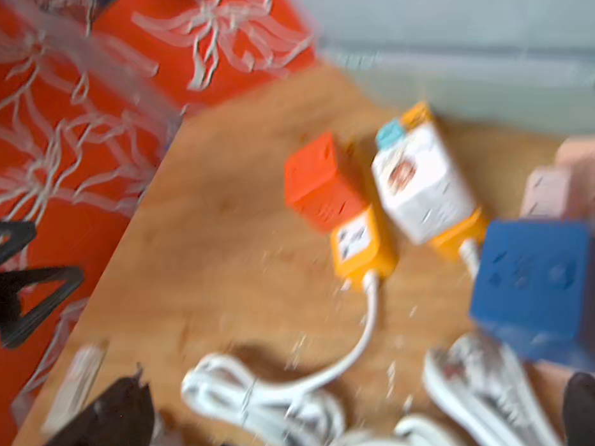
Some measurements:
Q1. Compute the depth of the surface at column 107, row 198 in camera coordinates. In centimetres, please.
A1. ~93.1 cm

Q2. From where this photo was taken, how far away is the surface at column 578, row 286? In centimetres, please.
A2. ~20.3 cm

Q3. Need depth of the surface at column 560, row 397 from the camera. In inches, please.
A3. ~10.7 in

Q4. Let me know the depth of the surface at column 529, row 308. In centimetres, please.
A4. ~21.7 cm

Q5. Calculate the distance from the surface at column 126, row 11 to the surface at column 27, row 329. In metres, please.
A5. ~0.557 m

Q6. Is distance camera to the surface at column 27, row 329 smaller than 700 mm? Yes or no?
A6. yes

